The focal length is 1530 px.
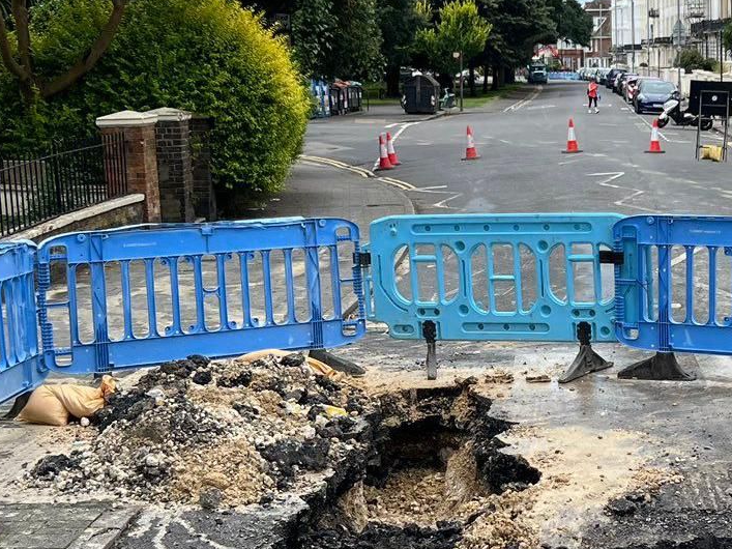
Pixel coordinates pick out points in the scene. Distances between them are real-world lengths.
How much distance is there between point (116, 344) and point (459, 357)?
266 centimetres

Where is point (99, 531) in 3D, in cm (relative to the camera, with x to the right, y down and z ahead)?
(-128, 126, 778)

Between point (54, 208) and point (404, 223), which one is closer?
point (404, 223)

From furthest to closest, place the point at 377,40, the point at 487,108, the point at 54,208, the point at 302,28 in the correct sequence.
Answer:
the point at 487,108
the point at 377,40
the point at 302,28
the point at 54,208

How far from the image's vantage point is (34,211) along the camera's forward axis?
16771 millimetres

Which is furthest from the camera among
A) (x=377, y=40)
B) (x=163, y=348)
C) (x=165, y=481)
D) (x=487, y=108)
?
(x=487, y=108)

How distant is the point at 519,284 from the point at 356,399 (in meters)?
1.64

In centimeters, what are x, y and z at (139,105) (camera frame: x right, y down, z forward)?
(-301, -229, 2129)

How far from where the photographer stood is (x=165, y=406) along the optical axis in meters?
9.42

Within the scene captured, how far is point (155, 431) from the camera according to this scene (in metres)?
9.08

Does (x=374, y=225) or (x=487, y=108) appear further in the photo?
(x=487, y=108)

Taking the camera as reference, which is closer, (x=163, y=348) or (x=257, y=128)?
(x=163, y=348)

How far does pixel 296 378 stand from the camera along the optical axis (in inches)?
414

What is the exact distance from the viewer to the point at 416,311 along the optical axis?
11.5 metres

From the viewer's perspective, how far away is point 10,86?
22037 mm

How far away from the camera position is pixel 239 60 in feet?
70.8

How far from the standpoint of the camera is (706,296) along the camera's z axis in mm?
13126

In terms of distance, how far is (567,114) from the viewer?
57.7 metres

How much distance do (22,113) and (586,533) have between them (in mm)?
16027

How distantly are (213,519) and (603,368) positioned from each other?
4.05 m

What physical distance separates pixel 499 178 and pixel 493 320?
16836 millimetres

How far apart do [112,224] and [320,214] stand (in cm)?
509

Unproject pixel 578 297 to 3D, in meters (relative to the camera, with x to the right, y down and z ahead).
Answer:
(1.91, 0.21, 13.68)
